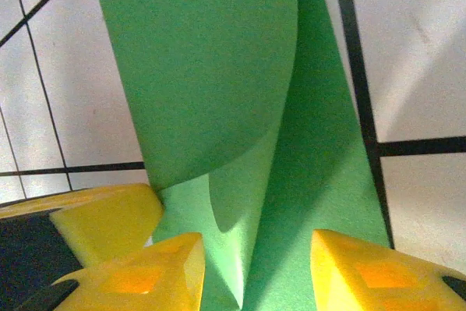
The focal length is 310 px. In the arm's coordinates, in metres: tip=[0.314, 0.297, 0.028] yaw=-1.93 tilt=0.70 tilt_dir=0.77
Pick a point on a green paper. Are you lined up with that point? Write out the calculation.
Green paper: at (201, 22)
Where the gripper would land, going straight down: (283, 227)
Gap right in the picture ~ -0.032 m
Gap up in the picture ~ 0.070 m
Picture right, in the arm's axes = (cos(yaw), sin(yaw)) = (cos(-1.93), sin(-1.93)) = (-0.352, -0.936)
Picture up, in the arm's axes = (-sin(yaw), cos(yaw)) = (0.936, -0.352)
Move = gap right * picture right + gap up * picture up = -0.032 * (-0.352, -0.936) + 0.070 * (0.936, -0.352) = (0.077, 0.005) m
Goal = tip + move = (0.314, 0.297) + (0.077, 0.005) = (0.391, 0.302) m
Distance to move = sqrt(0.077**2 + 0.005**2) = 0.077 m
Lined up (within 0.02 m)? 0.077 >= 0.02, so no
